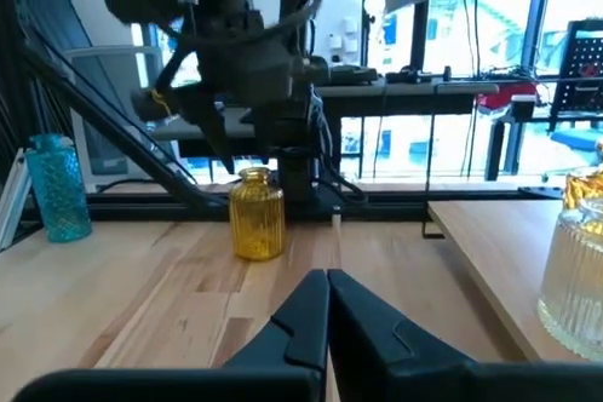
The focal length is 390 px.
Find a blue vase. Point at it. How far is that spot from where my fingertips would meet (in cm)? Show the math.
Where the fingertips would meet: at (329, 284), depth ≈ 10.9 cm
Blue vase: at (51, 159), depth ≈ 48.2 cm
Ahead = object depth − fingertip depth = 48.2 − 10.9 = 37.3 cm
Right of the fingertips ≈ -30.8 cm
Down from the fingertips ≈ -9.1 cm
Distance = √(ahead² + right² + down²) = √(37.3² + (-30.8)² + (-9.1)²) = 49.2 cm
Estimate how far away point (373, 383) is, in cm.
6.4
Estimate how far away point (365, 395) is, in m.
0.07
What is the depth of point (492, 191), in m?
0.57
